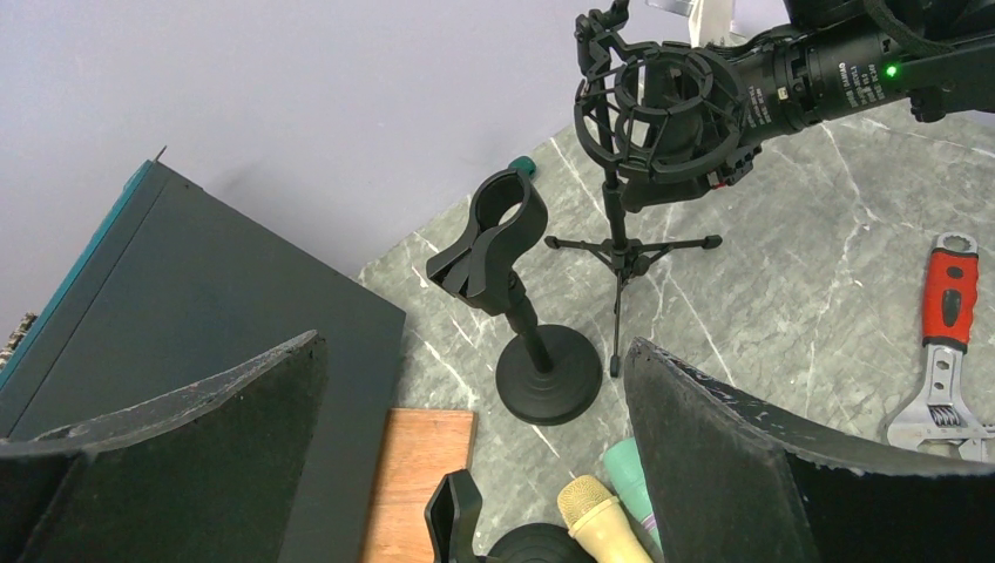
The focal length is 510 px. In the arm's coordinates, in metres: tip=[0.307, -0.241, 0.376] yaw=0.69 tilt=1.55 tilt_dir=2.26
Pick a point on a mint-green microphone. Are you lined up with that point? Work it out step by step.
Mint-green microphone: pixel (623, 463)
Going straight down, the gripper lands at: (597, 561)
Offset right in the picture ≈ 0.034 m
Offset up in the picture ≈ 0.065 m
Picture right, in the arm's axes = (cos(yaw), sin(yaw)) = (cos(0.69), sin(0.69)) = (0.771, 0.637)
Picture up, in the arm's axes = (-sin(yaw), cos(yaw)) = (-0.637, 0.771)
Move = offset right × picture right + offset up × picture up = 0.034 × (0.771, 0.637) + 0.065 × (-0.637, 0.771) = (-0.015, 0.072) m
New position = tip + move = (0.307, -0.241) + (-0.015, 0.072) = (0.292, -0.169) m
Length of the move = √((-0.015)² + 0.072²) = 0.074 m
Lined up (within 0.02 m)? 0.074 ≥ 0.02, so no
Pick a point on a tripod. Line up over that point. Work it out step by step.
Tripod: pixel (623, 252)
Going straight down, the gripper lands at: (597, 561)
Offset right in the picture ≈ 0.066 m
Offset up in the picture ≈ 0.273 m
Picture right, in the arm's axes = (cos(yaw), sin(yaw)) = (cos(0.69), sin(0.69)) = (0.771, 0.637)
Picture up, in the arm's axes = (-sin(yaw), cos(yaw)) = (-0.637, 0.771)
Move = offset right × picture right + offset up × picture up = 0.066 × (0.771, 0.637) + 0.273 × (-0.637, 0.771) = (-0.123, 0.253) m
New position = tip + move = (0.307, -0.241) + (-0.123, 0.253) = (0.184, 0.012) m
Length of the move = √((-0.123)² + 0.253²) = 0.281 m
Already lined up (within 0.02 m)? 0.281 ≥ 0.02, so no
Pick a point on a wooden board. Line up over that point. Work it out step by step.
Wooden board: pixel (426, 450)
Going straight down, the gripper lands at: (597, 561)
Offset right in the picture ≈ -0.156 m
Offset up in the picture ≈ 0.103 m
Picture right, in the arm's axes = (cos(yaw), sin(yaw)) = (cos(0.69), sin(0.69)) = (0.771, 0.637)
Picture up, in the arm's axes = (-sin(yaw), cos(yaw)) = (-0.637, 0.771)
Move = offset right × picture right + offset up × picture up = -0.156 × (0.771, 0.637) + 0.103 × (-0.637, 0.771) = (-0.186, -0.020) m
New position = tip + move = (0.307, -0.241) + (-0.186, -0.020) = (0.121, -0.261) m
Length of the move = √((-0.186)² + (-0.020)²) = 0.187 m
Already lined up (within 0.02 m)? 0.187 ≥ 0.02, so no
